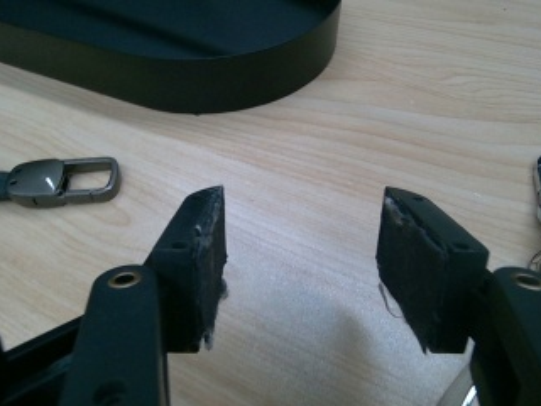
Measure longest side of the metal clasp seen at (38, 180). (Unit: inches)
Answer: 1.6
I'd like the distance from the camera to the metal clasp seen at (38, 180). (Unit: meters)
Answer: 0.145
